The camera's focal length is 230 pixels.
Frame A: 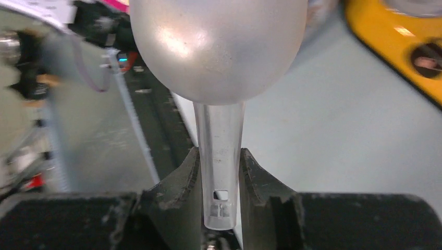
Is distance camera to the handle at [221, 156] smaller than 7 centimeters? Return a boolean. False
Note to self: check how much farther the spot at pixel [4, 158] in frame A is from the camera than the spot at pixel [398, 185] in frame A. Roughly 49.8 centimeters.
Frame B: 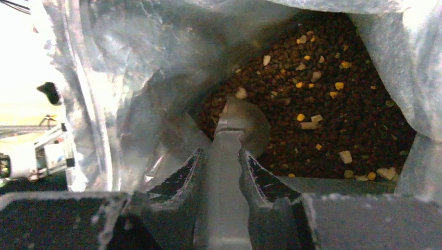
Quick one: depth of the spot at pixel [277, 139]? Roughly 30.2 centimeters.
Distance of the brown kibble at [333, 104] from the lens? Roughly 27.3 centimeters.
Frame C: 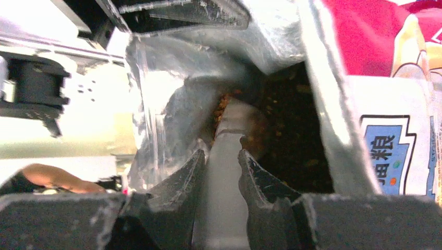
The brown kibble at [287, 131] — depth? Roughly 20.5 centimeters.
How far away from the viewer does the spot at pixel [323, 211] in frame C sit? Roughly 3.2 centimeters.
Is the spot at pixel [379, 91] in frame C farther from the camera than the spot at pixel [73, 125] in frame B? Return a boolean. False
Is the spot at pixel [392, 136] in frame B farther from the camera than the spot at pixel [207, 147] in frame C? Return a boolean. True
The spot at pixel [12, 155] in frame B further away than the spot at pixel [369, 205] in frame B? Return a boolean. True
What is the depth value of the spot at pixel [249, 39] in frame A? Roughly 9.5 centimeters.
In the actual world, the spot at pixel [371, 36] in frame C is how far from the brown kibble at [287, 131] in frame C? Roughly 12.1 centimeters.
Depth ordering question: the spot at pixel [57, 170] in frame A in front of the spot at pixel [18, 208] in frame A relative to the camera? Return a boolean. False
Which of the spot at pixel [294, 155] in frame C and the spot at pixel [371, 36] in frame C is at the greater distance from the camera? The spot at pixel [294, 155] in frame C.
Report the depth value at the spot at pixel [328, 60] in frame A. Roughly 37.2 centimeters.
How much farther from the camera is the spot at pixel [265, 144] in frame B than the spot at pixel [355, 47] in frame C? 10.6 centimeters.
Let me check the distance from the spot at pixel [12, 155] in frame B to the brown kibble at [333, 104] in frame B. Roughly 122.1 centimeters.
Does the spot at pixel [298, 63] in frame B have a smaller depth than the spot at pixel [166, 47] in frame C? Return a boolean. False
